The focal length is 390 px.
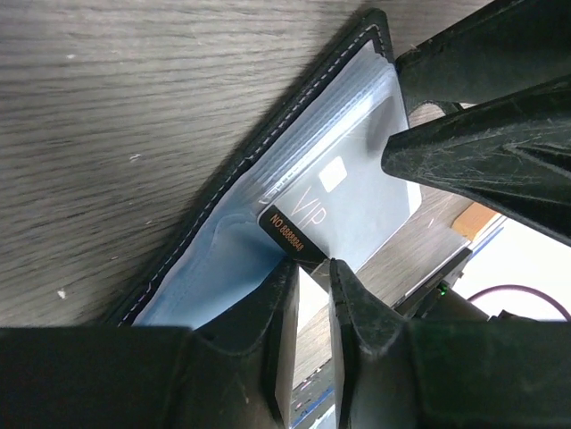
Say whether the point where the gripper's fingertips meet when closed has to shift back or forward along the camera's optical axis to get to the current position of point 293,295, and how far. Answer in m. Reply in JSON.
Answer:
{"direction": "back", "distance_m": 0.022}

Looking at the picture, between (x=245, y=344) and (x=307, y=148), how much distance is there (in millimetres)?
58

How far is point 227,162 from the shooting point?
0.347 feet

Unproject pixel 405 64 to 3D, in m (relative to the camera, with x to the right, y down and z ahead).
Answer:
(0.041, -0.051, 0.128)

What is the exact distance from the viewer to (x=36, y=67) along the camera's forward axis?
6.5cm

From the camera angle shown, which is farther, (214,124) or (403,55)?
(403,55)

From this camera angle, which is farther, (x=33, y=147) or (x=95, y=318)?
(x=95, y=318)

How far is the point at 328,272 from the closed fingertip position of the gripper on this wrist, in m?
0.01

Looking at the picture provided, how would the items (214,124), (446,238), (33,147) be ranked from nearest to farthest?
(33,147)
(214,124)
(446,238)

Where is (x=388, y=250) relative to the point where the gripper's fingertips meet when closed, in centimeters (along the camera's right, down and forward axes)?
(5.7, 0.5, 9.9)

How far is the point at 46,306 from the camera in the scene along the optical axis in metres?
0.09

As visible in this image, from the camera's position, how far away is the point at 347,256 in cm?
15.2

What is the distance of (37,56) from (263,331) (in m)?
0.06

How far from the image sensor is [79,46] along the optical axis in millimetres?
68

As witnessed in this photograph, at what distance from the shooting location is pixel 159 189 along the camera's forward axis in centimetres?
9.5

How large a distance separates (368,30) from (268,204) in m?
0.06

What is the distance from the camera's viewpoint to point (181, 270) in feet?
0.35

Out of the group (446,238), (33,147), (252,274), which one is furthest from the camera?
(446,238)

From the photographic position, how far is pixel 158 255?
0.11m

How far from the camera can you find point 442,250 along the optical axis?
367 millimetres

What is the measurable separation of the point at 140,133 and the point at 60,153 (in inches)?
0.61

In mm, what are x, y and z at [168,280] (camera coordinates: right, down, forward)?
(-31, 18, 106)

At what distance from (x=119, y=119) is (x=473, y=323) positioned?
0.07 m

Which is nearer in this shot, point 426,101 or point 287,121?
point 287,121

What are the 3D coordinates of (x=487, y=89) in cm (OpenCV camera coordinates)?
(7.0, -4.3, 12.7)

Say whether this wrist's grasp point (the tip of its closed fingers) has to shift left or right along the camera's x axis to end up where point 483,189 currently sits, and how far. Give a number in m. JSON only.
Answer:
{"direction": "right", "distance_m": 0.051}
